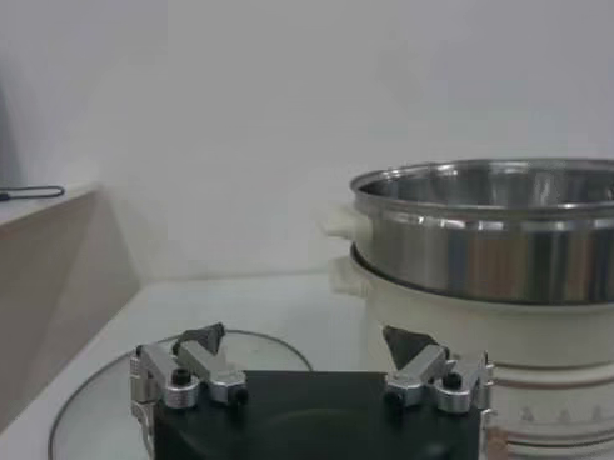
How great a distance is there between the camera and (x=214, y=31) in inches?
28.10

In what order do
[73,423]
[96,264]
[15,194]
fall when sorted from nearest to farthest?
1. [73,423]
2. [15,194]
3. [96,264]

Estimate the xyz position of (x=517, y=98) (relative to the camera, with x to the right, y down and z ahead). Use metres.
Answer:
(0.356, -0.224, 0.711)

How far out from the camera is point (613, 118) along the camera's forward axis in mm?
699

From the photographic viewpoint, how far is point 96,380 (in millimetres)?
511

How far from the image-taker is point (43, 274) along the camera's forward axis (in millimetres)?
812

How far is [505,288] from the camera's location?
1.015 ft

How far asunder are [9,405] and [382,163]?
3.161 feet

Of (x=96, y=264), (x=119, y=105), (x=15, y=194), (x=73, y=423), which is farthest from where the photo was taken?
(x=96, y=264)

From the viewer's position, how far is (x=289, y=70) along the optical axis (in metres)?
0.726

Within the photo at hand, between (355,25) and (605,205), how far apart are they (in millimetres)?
549

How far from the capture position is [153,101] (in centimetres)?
74.1

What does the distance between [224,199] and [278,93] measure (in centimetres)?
21.9

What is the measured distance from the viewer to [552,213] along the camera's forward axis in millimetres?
290

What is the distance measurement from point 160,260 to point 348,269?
1.641 feet

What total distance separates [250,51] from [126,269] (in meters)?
0.482

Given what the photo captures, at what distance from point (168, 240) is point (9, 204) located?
0.904 feet

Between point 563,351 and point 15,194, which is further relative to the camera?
point 15,194

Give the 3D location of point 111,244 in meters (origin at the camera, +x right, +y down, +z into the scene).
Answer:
(-0.389, 0.029, 0.801)

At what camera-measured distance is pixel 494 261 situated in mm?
306

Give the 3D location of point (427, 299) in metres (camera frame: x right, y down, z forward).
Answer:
(0.098, 0.057, 0.340)

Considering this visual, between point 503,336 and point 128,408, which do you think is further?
point 128,408

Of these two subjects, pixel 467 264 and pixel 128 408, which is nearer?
pixel 467 264
